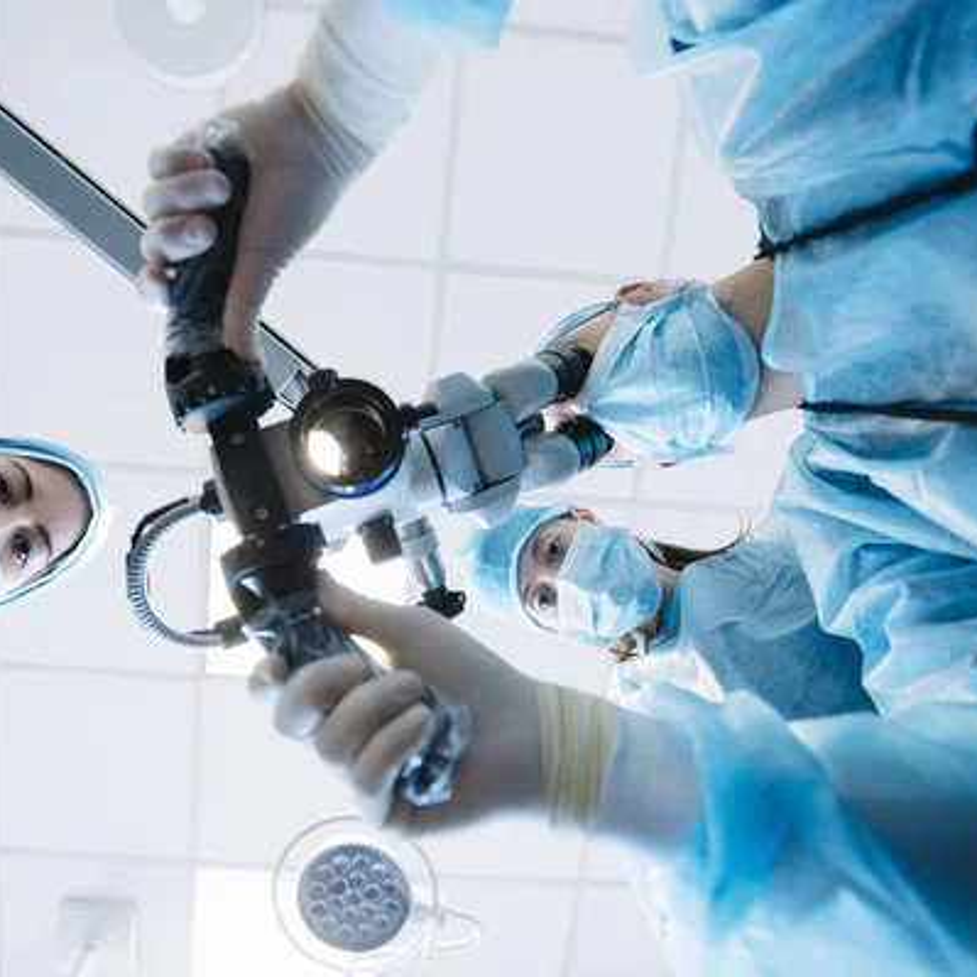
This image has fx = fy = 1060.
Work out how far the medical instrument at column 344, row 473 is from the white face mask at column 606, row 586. roughly 584 mm
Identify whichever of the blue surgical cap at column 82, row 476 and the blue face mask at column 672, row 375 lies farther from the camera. The blue surgical cap is deeper.
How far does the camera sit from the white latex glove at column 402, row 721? About 620 mm.
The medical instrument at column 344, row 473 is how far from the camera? It's roughly 703 mm from the lens.
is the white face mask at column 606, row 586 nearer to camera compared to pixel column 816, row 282 Nope
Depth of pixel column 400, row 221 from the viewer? The depth is 1378 mm.
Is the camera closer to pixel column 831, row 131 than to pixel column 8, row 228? Yep
